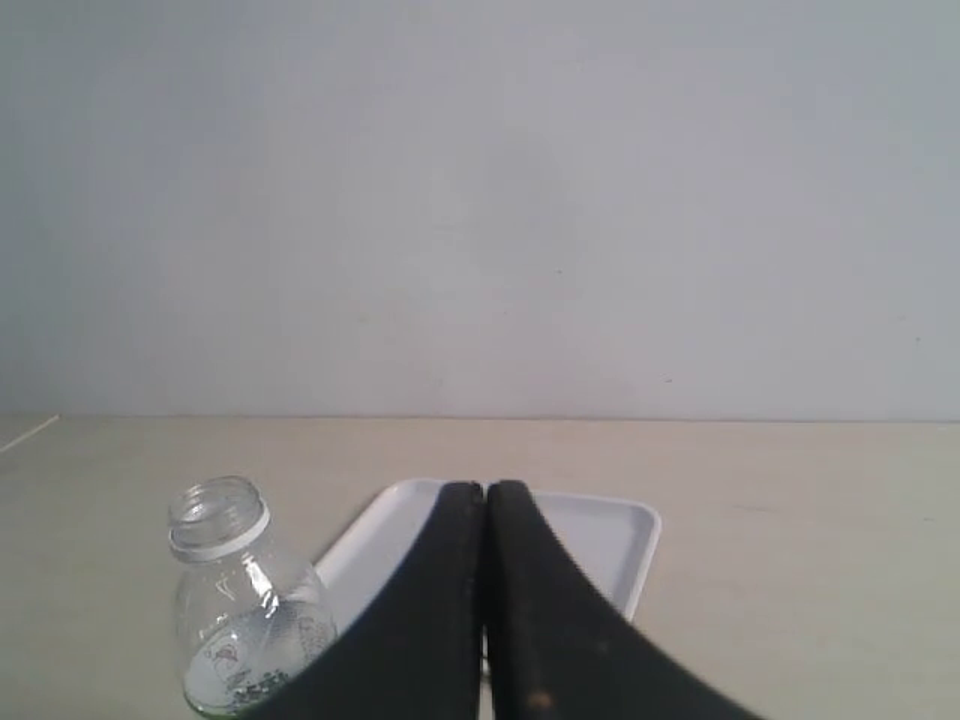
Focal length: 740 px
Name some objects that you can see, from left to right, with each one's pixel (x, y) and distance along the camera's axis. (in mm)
- clear glass jar: [251, 614]; 320 mm
- white tray: [614, 542]; 573 mm

